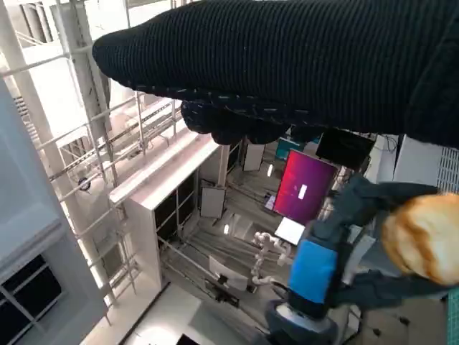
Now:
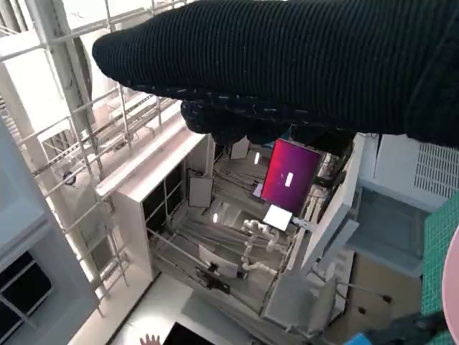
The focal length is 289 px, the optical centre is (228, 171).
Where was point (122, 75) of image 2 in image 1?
on the gripper
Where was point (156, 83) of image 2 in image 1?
on the gripper
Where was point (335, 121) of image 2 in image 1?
on the gripper
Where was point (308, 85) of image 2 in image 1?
on the gripper
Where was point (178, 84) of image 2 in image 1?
on the gripper
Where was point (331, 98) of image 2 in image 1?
on the gripper
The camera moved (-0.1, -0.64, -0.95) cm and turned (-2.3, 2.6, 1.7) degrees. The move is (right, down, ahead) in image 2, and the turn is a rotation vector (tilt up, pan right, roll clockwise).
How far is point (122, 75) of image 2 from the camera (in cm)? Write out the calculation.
Same point in image 1: it moves with the camera, so can't triangulate
Depth ≈ 8.1 cm
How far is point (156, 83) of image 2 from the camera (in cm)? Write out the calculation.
Same point in image 1: it moves with the camera, so can't triangulate
Depth ≈ 7.8 cm
